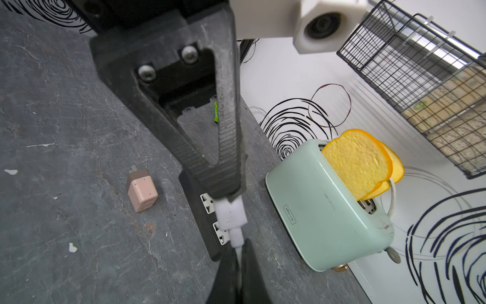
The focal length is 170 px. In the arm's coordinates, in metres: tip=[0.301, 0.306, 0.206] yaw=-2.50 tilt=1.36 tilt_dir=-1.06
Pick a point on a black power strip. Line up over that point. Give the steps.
Black power strip: at (203, 223)
Spot straight below the gripper: below the picture
Offset right in the picture ≈ 0.034 m
Offset up in the picture ≈ 0.099 m
Picture right, in the arm's axes = (cos(yaw), sin(yaw)) = (cos(-2.50), sin(-2.50)) = (-0.801, -0.598)
Picture up, in the arm's axes = (-sin(yaw), cos(yaw)) = (0.598, -0.801)
Move = offset right × picture right + offset up × picture up = 0.034 × (-0.801, -0.598) + 0.099 × (0.598, -0.801) = (0.032, -0.100) m
Target = tip + move = (0.301, 0.306) + (0.032, -0.100) = (0.333, 0.206) m
Distance to move = √(0.032² + (-0.100)²) = 0.105 m
Already lined up (within 0.02 m)? 0.105 ≥ 0.02, so no
